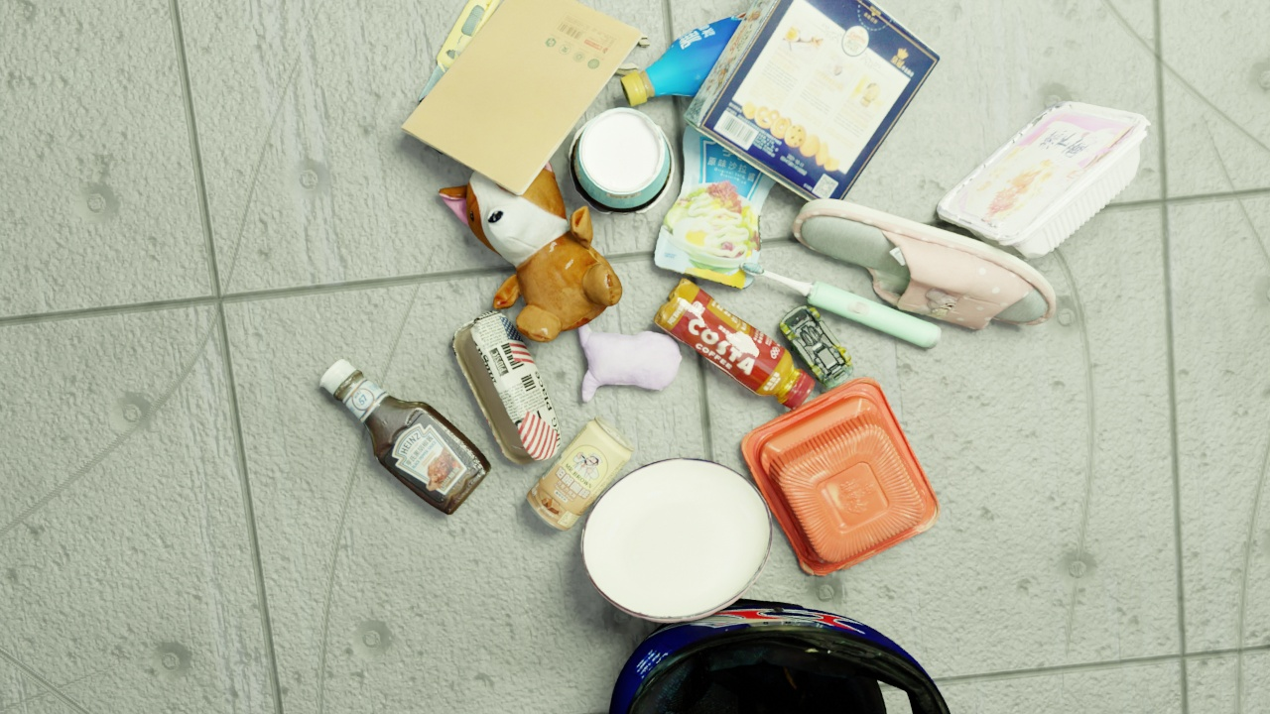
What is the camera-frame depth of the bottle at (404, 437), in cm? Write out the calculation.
Opposite edges: (330, 366), (472, 492)
True size across the line of sight ~ 20.0 cm
Apparent size = sqrt((472 - 330)**2 + (492 - 366)**2) = 190 px
Focal length ~ 910 px
Depth = focal length * true size / apparent size = 910 * 20.0 / 190 = 95.8 cm
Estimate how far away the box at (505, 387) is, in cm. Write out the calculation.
Opposite edges: (476, 317), (544, 460)
True size across the line of sight ~ 16.1 cm
Apparent size = sqrt((544 - 476)**2 + (460 - 317)**2) = 158 px
Depth = focal length * true size / apparent size = 910 * 16.1 / 158 = 92.7 cm
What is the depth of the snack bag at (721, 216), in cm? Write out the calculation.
Opposite edges: (722, 146), (690, 275)
True size across the line of sight ~ 13.7 cm
Apparent size = sqrt((722 - 690)**2 + (275 - 146)**2) = 133 px
Depth = focal length * true size / apparent size = 910 * 13.7 / 133 = 93.7 cm
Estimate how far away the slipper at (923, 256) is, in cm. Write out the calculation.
Opposite edges: (791, 231), (1055, 309)
True size across the line of sight ~ 27.6 cm
Apparent size = sqrt((1055 - 791)**2 + (309 - 231)**2) = 275 px
Depth = focal length * true size / apparent size = 910 * 27.6 / 275 = 91.3 cm
